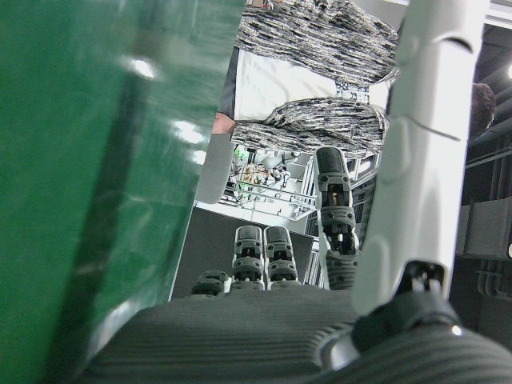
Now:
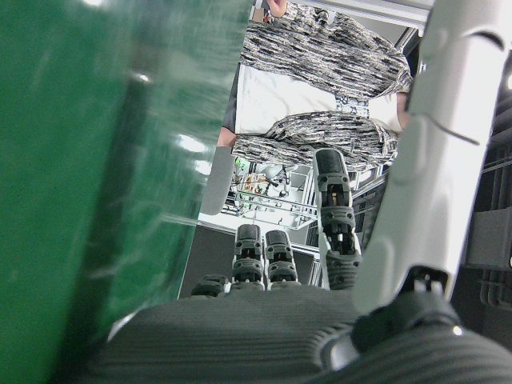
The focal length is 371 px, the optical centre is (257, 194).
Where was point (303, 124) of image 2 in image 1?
[303, 110]
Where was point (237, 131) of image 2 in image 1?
[236, 118]
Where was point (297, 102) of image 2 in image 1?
[296, 88]
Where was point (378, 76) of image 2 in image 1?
[379, 62]
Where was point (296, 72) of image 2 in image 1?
[296, 57]
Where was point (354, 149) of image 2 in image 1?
[353, 135]
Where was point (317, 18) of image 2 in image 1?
[317, 3]
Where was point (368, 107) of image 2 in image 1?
[368, 93]
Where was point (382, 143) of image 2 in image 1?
[382, 130]
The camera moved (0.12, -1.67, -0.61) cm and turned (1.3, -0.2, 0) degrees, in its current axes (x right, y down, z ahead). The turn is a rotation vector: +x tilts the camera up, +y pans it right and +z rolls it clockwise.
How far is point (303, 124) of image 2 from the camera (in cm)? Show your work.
Match in image 1: (303, 110)
Lens distortion: small
With the camera's turn undone = (303, 110) rotated by (-1.3, 0.2, 0) degrees = (304, 119)
Disparity in y = 119 - 124 = -5 px, too small to triangulate
Estimated depth ≈ 131.9 cm
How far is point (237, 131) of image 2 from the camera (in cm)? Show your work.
Match in image 1: (236, 118)
Lens distortion: small
With the camera's turn undone = (236, 118) rotated by (-1.3, 0.2, 0) degrees = (237, 127)
Disparity in y = 127 - 131 = -4 px, too small to triangulate
Estimated depth ≈ 133.8 cm
